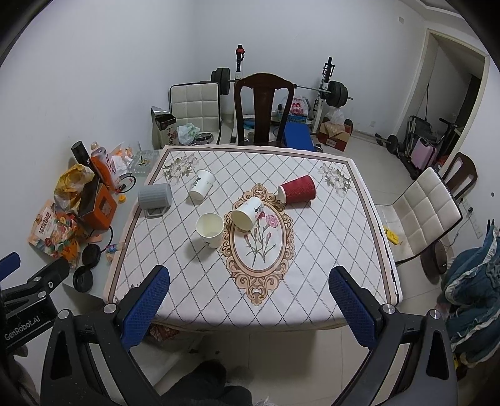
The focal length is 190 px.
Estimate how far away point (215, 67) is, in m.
1.787
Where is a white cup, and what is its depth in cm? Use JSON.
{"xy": [247, 213], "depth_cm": 52.7}
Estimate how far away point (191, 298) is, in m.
0.444
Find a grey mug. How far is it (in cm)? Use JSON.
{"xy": [155, 195], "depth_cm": 55.1}
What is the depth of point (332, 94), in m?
1.690
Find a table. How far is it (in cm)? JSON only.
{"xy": [369, 218], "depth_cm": 61.8}
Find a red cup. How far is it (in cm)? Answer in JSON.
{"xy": [297, 190], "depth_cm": 59.6}
